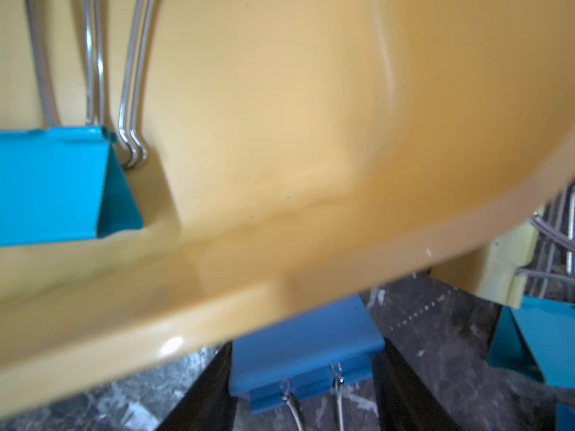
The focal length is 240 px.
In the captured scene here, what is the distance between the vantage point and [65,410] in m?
0.098

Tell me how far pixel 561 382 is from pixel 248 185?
0.136 m

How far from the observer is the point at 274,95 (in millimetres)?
96

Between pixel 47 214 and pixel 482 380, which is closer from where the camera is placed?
pixel 47 214

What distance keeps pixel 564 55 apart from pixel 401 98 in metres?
0.053

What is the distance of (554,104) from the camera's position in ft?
0.136

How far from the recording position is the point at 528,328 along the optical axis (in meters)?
0.092

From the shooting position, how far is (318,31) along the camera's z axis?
0.314 feet

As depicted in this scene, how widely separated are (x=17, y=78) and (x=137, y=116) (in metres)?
0.040

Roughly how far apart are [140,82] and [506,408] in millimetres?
207

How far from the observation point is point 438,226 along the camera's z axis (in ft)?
0.113

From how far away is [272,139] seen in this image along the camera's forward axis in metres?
0.096

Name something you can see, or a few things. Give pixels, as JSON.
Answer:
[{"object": "blue clip", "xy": [305, 350]}]

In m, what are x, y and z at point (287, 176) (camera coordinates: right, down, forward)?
(0.000, -0.014, 0.097)

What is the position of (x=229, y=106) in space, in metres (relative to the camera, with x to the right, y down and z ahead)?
(-0.022, -0.039, 0.095)

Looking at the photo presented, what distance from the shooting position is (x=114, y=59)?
3.66 inches
